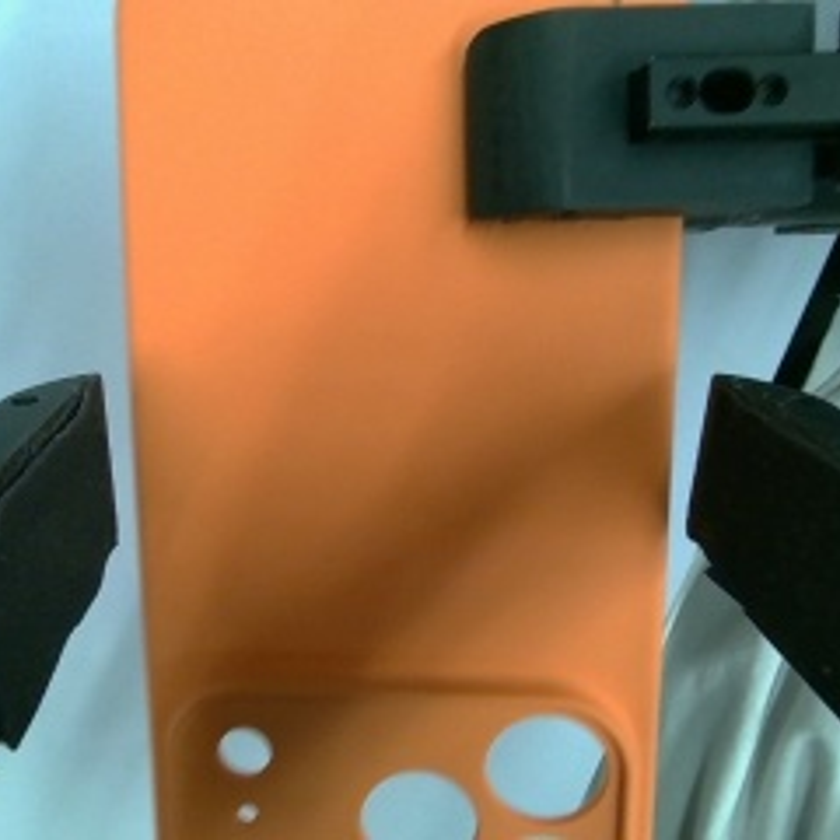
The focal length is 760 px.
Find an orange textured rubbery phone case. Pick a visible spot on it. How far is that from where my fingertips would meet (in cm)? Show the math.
Where the fingertips would meet: pixel (426, 463), depth ≈ 11.2 cm
Orange textured rubbery phone case: pixel (404, 358), depth ≈ 9.9 cm
Forward = object depth - fingertip depth = 9.9 - 11.2 = -1.3 cm
Right of the fingertips ≈ -0.4 cm
Down from the fingertips ≈ -1.4 cm
Total distance = sqrt(forward^2 + right^2 + down^2) = sqrt((-1.3)^2 + (-0.4)^2 + (-1.4)^2) = 2.0 cm
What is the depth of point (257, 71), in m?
0.094
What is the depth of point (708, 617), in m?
0.271
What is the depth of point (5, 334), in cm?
16.2
